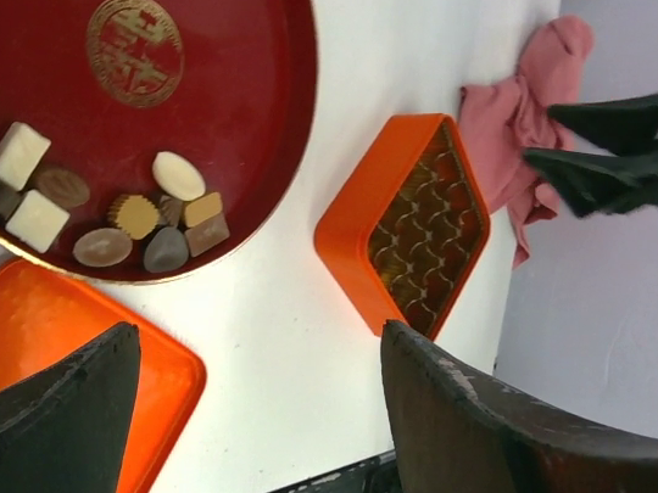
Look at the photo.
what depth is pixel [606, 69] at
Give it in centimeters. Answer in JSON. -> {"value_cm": 87.8}
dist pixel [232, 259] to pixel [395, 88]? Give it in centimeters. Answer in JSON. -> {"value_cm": 26.4}
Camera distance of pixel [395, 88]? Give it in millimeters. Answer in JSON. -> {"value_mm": 560}
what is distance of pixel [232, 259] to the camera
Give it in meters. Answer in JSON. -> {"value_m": 0.426}
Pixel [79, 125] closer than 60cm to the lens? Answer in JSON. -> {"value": true}
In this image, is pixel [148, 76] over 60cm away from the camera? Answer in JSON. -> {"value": false}
